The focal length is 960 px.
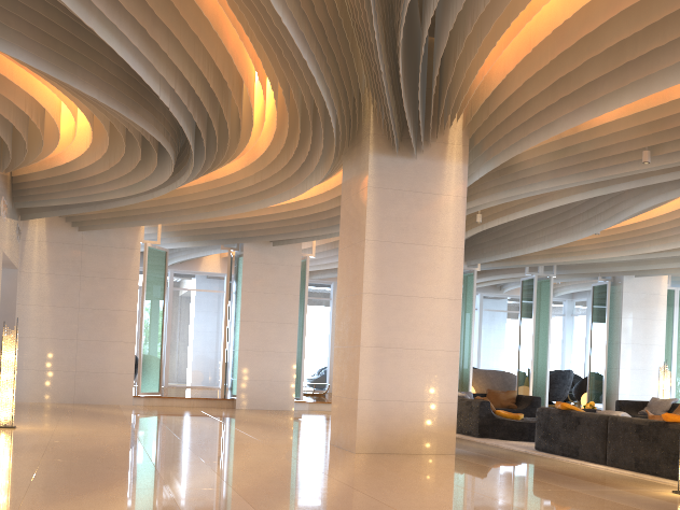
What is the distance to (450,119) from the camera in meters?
11.6

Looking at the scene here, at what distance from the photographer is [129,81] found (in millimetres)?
10106

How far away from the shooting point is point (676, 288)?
77.7 ft

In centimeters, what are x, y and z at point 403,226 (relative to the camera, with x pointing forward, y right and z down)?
(1140, 76, -33)

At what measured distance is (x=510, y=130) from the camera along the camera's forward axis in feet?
34.6

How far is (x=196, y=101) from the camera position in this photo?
10698 mm

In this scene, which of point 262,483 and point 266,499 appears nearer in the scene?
point 266,499

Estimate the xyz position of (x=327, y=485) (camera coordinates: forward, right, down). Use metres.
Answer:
(7.89, -0.11, 1.93)

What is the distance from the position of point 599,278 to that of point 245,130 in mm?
12582

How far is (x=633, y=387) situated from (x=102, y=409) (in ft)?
40.7

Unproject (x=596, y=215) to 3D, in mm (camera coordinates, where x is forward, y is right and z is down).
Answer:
(15884, 4298, -667)

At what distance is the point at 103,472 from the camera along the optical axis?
8.25 m

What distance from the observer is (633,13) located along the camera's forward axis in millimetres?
7654

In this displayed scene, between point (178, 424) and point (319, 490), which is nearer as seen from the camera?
point (319, 490)

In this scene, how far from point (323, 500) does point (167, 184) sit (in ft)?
28.2

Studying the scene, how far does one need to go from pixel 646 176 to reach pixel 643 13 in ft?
16.0

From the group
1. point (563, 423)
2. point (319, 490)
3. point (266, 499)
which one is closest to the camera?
point (266, 499)

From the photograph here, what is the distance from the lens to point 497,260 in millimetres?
22152

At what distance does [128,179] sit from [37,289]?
598 cm

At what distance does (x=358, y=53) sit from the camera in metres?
9.74

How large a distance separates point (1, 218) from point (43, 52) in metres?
7.17

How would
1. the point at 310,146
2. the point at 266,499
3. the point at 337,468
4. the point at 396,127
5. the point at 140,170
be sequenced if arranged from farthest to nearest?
the point at 140,170, the point at 310,146, the point at 396,127, the point at 337,468, the point at 266,499

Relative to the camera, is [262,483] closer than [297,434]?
Yes
